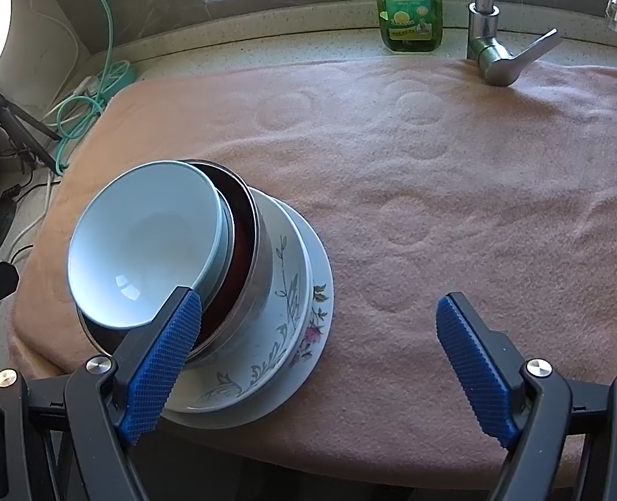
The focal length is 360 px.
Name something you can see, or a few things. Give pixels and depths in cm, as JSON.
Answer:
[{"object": "pink towel", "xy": [487, 193], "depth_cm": 27.7}]

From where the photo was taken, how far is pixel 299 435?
238mm

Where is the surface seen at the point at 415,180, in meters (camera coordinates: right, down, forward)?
(0.094, -0.060, 0.300)

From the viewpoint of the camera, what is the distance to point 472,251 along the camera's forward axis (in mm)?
263

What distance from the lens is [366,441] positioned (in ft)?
0.738

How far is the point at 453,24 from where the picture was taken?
0.432 meters

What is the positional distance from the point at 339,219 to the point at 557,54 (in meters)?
0.433

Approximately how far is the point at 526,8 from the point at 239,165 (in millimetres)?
486

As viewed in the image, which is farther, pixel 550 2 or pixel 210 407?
pixel 550 2

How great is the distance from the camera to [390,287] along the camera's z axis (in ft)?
0.881

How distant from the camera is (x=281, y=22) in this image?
498mm

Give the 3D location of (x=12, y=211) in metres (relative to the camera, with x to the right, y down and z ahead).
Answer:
(-0.560, -0.048, 0.497)

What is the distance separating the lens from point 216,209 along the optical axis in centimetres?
18.9

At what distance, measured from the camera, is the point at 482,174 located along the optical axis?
28.6 cm

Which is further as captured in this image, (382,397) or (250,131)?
(250,131)

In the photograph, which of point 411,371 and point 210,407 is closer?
point 210,407

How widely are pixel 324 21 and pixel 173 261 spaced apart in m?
0.472

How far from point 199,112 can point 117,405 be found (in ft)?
1.367
